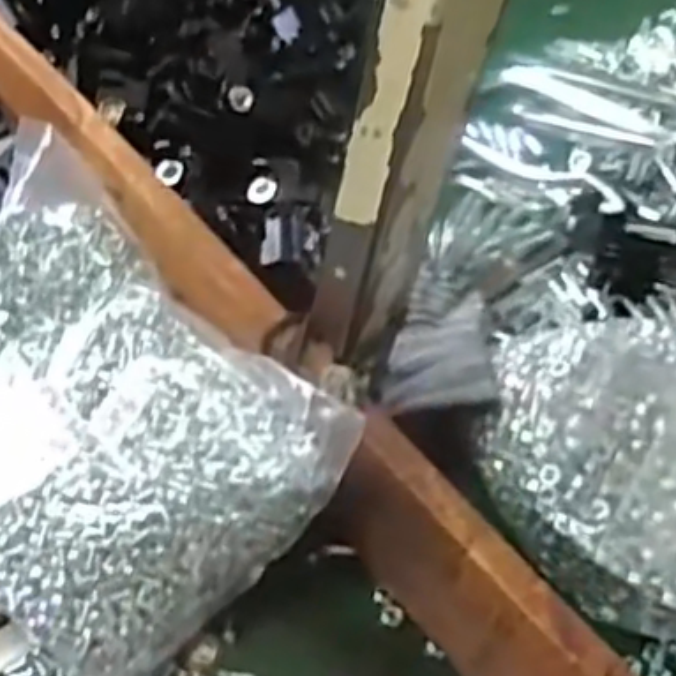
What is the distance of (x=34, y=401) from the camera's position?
1.545 ft

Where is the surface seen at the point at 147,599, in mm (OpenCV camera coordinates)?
(-83, 113, 443)

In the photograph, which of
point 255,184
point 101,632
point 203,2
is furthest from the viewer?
point 203,2

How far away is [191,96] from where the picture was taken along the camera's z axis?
0.692 metres

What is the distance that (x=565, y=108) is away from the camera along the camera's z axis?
0.752m

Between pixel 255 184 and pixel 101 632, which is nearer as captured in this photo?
pixel 101 632

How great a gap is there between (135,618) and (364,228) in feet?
0.641

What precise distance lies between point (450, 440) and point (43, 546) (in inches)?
8.46

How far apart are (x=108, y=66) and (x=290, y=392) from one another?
1.020 ft

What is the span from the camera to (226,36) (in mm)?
708

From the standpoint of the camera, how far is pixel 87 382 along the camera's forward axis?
480 mm

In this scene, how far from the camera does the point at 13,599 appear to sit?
0.439 metres

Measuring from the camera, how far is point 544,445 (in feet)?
1.621

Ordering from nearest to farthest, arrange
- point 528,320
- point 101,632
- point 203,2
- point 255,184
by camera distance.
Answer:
point 101,632 → point 255,184 → point 528,320 → point 203,2

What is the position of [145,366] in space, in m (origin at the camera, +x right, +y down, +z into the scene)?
(-0.093, 0.014, 0.489)

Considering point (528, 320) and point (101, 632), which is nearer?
point (101, 632)

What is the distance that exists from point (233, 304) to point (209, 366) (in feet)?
0.113

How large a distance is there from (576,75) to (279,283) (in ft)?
1.202

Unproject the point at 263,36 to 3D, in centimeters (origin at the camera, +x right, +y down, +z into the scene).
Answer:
(-5.2, -21.1, 70.4)

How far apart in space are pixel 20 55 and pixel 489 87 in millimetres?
362

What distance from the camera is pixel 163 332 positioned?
515 mm

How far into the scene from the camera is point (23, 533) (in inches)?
17.39
